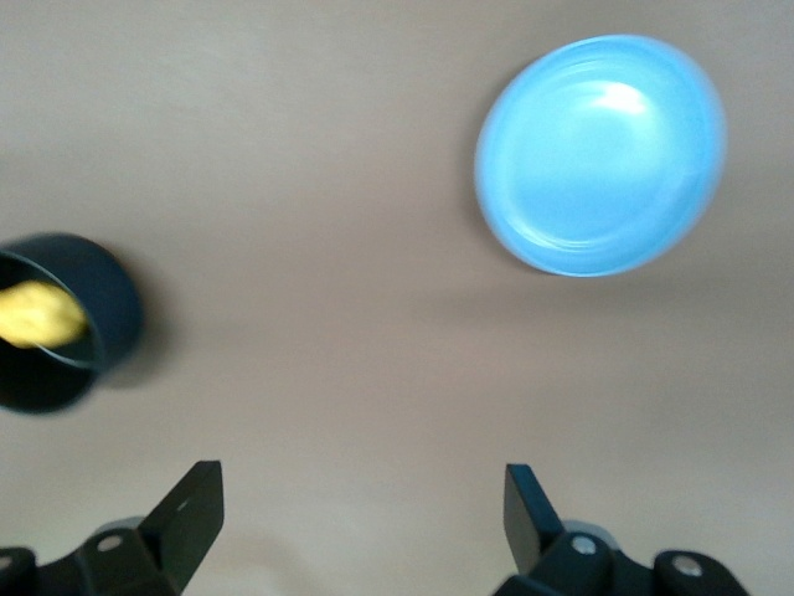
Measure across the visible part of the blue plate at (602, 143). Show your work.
Actual size ≈ 20.0 cm
Edges: (600, 37), (600, 275)
Apparent size = 275 - 37 = 238 px
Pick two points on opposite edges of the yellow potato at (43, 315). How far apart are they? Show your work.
Actual size ≈ 6.5 cm
Edges: (43, 282), (43, 345)
Apparent size = 345 - 282 = 63 px
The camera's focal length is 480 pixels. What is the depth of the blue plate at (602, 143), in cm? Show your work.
Distance from the camera = focal length * actual size / apparent size = 480 * 20.0 / 238 = 40.3 cm
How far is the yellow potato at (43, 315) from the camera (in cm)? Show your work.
Distance from the camera = focal length * actual size / apparent size = 480 * 6.5 / 63 = 49.5 cm
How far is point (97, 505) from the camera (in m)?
0.617
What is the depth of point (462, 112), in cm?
42.7
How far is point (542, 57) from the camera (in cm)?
40.5
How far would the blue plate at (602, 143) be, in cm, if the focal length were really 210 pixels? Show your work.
Distance from the camera = focal length * actual size / apparent size = 210 * 20.0 / 238 = 17.6 cm
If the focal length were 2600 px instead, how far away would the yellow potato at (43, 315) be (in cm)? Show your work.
Distance from the camera = focal length * actual size / apparent size = 2600 * 6.5 / 63 = 268.3 cm
